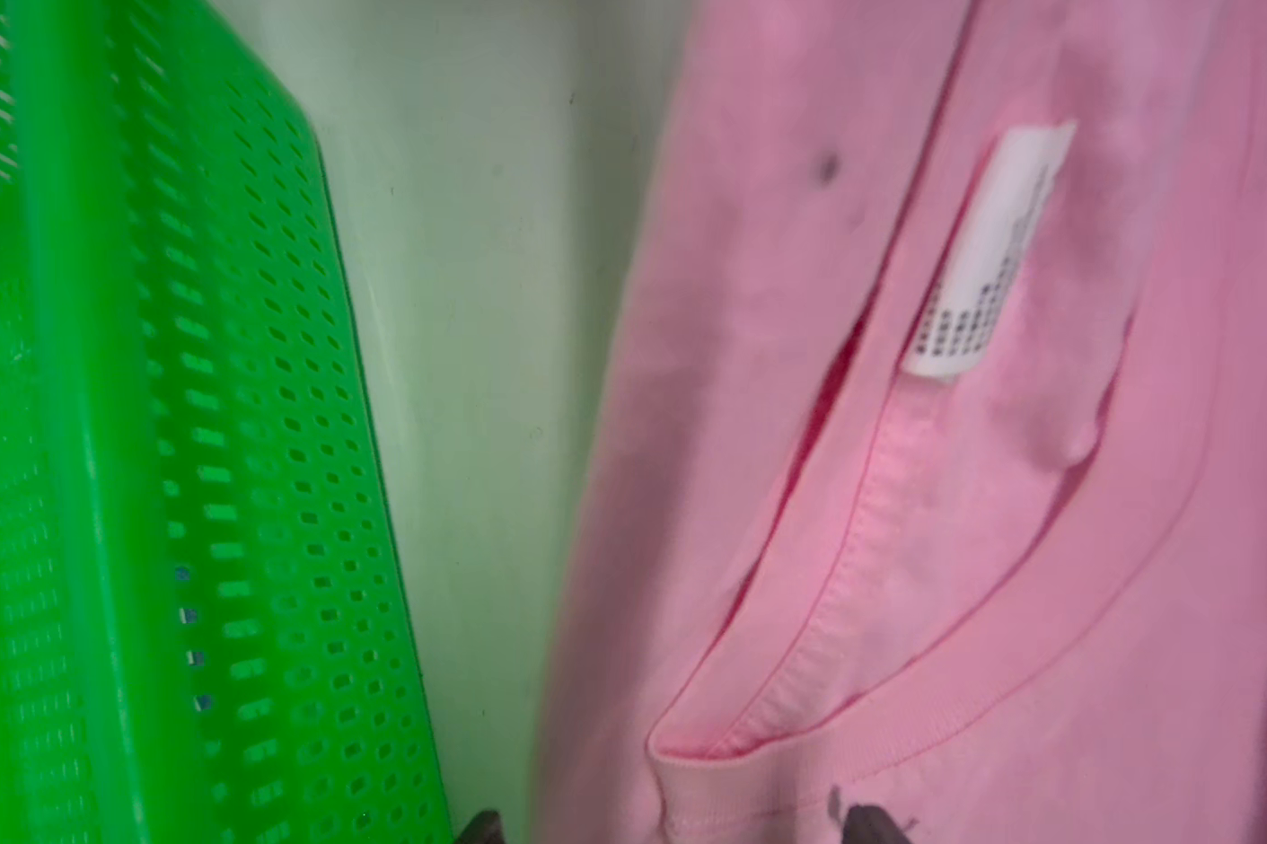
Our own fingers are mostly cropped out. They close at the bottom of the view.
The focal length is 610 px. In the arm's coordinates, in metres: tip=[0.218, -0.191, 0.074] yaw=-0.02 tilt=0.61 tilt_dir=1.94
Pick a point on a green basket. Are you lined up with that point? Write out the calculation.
Green basket: pixel (73, 429)
Going straight down, the gripper lands at: (740, 736)
Gap right in the image ≈ -0.081 m
Gap up in the image ≈ 0.058 m
Image right, in the arm's axes = (cos(yaw), sin(yaw)) = (cos(-0.02), sin(-0.02)) = (1.000, -0.020)
Image up, in the arm's axes = (-sin(yaw), cos(yaw)) = (0.020, 1.000)
Move = gap right * image right + gap up * image up = -0.081 * (1.000, -0.020) + 0.058 * (0.020, 1.000) = (-0.080, 0.060) m
Goal = tip + move = (0.218, -0.191) + (-0.080, 0.060) = (0.138, -0.131) m
Length of the move = sqrt((-0.080)^2 + 0.060^2) = 0.100 m
Lined up (within 0.02 m)? 0.100 >= 0.02, so no
